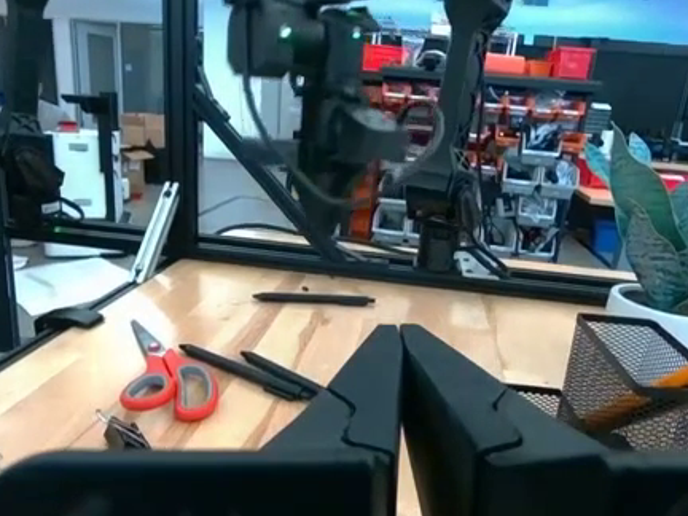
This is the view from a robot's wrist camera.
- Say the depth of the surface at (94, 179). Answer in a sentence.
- The surface at (94, 179) has a depth from the camera of 2861 mm.
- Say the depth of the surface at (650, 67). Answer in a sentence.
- The surface at (650, 67) has a depth from the camera of 3437 mm.
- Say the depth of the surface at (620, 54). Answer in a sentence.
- The surface at (620, 54) has a depth from the camera of 3458 mm.
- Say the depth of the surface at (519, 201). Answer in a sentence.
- The surface at (519, 201) has a depth from the camera of 2163 mm.
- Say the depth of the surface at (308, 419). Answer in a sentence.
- The surface at (308, 419) has a depth from the camera of 66 mm.
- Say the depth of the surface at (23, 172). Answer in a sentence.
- The surface at (23, 172) has a depth from the camera of 739 mm.
